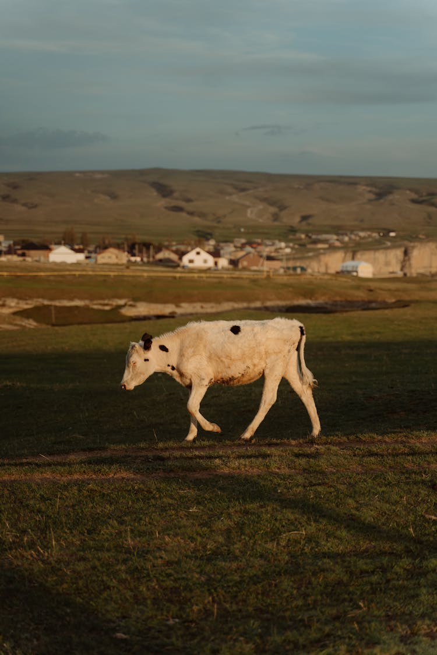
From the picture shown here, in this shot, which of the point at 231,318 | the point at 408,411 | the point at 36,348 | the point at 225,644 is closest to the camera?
the point at 225,644

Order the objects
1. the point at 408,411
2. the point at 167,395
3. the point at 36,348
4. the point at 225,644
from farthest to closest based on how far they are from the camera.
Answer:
1. the point at 36,348
2. the point at 167,395
3. the point at 408,411
4. the point at 225,644

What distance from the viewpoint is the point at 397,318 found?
6988 cm

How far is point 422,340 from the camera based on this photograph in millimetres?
49594

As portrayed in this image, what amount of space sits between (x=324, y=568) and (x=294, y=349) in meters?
8.83

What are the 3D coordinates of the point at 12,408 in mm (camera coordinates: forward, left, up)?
(28734, 8044, -3163)

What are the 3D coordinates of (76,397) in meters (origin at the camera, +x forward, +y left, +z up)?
(29.92, 5.77, -2.84)

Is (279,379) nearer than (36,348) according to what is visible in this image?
Yes

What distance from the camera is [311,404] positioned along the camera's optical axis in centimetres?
1741

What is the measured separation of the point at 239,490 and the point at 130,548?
9.33 feet

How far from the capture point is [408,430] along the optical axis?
59.2 ft

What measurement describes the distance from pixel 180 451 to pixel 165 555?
6164 mm

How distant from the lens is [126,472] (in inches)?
528

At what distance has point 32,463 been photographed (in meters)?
15.3

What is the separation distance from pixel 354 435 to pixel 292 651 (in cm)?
1007

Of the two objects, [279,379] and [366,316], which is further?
[366,316]

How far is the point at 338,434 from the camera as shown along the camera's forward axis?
17719 mm

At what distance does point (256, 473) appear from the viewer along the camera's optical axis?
1318 cm

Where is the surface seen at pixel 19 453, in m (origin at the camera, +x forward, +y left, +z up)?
(18.30, 4.95, -3.13)

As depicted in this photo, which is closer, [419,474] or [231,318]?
[419,474]

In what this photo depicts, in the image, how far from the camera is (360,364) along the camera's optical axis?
3659 cm

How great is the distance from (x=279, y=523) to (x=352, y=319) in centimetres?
5872

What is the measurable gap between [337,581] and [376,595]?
1.72 ft
